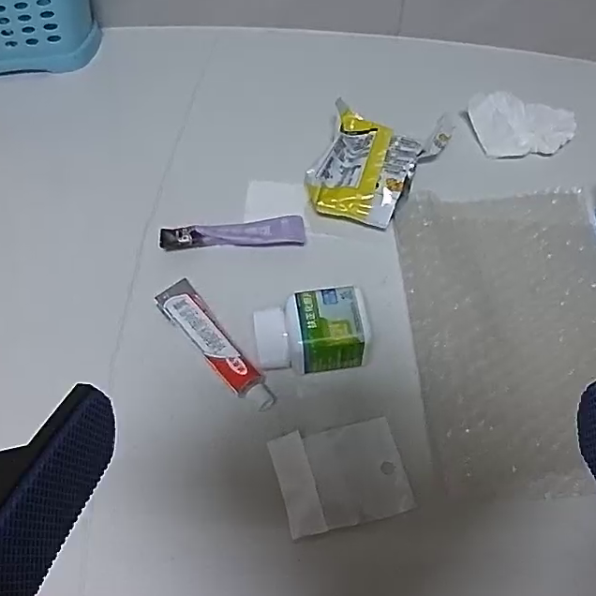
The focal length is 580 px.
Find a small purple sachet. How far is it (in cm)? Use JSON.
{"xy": [237, 233], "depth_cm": 41.1}
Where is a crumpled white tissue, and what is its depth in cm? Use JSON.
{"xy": [518, 121], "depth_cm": 49.7}
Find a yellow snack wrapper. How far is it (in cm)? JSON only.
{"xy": [359, 172], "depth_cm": 43.6}
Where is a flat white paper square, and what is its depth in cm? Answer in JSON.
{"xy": [345, 472], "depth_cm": 31.4}
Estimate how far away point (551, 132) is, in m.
0.499
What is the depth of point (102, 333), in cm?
35.9
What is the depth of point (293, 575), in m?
0.276
